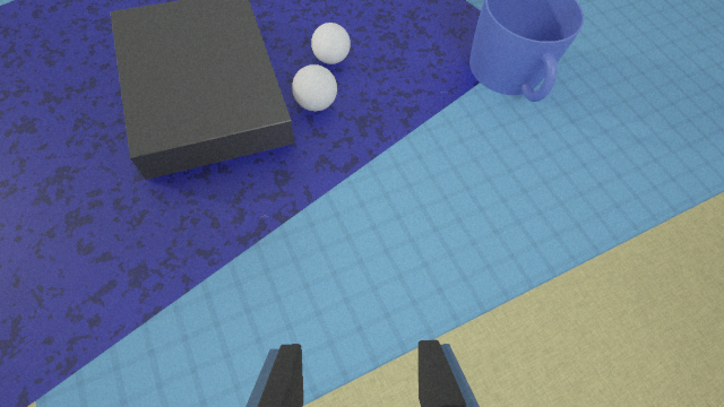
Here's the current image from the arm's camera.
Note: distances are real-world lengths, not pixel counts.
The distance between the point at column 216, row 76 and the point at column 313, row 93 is 9.0 cm.
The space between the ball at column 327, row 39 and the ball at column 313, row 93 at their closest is 2.3 cm.
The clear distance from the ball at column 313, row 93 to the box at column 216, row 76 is 1.2 cm.
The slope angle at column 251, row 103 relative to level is 0°.
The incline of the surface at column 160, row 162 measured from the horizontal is 90°.
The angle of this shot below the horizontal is 62°.
